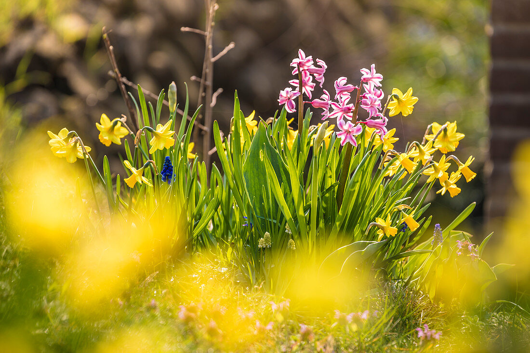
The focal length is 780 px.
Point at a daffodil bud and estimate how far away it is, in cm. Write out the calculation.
Pixel: (172, 98)
Opposite edges: (171, 114), (173, 81)
Apparent size = sqrt((173 - 171)^2 + (114 - 81)^2) = 33 px
Physical size: about 4.4 cm
Distance = focal length * physical size / apparent size = 780 * 4.4 / 33 = 104.0 cm
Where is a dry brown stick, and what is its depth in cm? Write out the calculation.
Pixel: (118, 78)
Opposite edges: (102, 28), (137, 130)
Apparent size = sqrt((137 - 102)^2 + (130 - 28)^2) = 108 px
Physical size: about 15.1 cm
Distance = focal length * physical size / apparent size = 780 * 15.1 / 108 = 109.1 cm
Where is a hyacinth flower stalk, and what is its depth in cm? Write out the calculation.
Pixel: (348, 154)
Opposite edges: (338, 207), (361, 80)
Apparent size = sqrt((361 - 338)^2 + (207 - 80)^2) = 129 px
Physical size: about 15.6 cm
Distance = focal length * physical size / apparent size = 780 * 15.6 / 129 = 94.3 cm
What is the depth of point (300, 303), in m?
0.91
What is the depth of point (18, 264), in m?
0.87
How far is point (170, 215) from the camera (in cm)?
95.9
